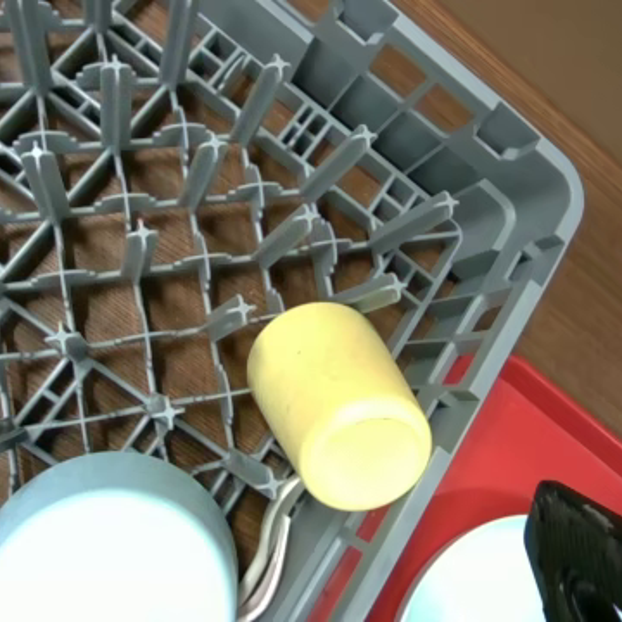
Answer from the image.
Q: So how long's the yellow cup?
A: approximately 10.1 centimeters
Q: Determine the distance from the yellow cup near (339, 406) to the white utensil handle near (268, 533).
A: approximately 9.4 centimeters
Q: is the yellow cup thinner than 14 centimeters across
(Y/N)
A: Y
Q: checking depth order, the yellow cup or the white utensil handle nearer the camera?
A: the yellow cup
